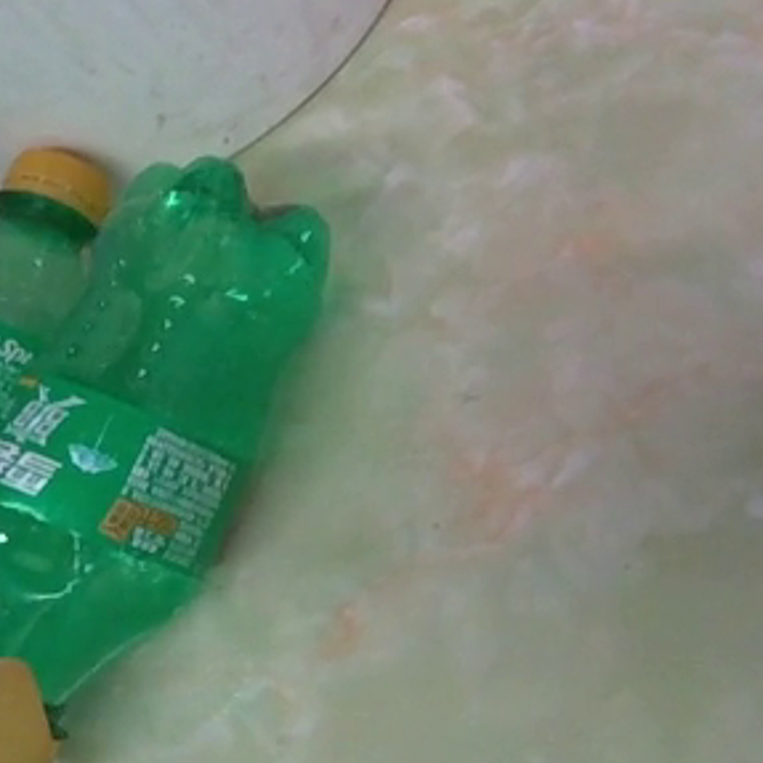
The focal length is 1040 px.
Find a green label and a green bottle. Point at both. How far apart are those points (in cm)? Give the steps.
Green label: pixel (86, 461), depth ≈ 23.5 cm
Green bottle: pixel (91, 519), depth ≈ 23.2 cm
Offset in the image plane ≈ 1.3 cm
Depth offset = 23.5 - 23.2 = 0.3 cm
Straight-line distance = √(offset in the image plane² + depth offset²) = √(1.3² + 0.3²) = 1.3 cm
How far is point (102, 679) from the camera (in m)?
0.271
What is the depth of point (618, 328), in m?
0.270
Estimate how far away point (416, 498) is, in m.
0.266
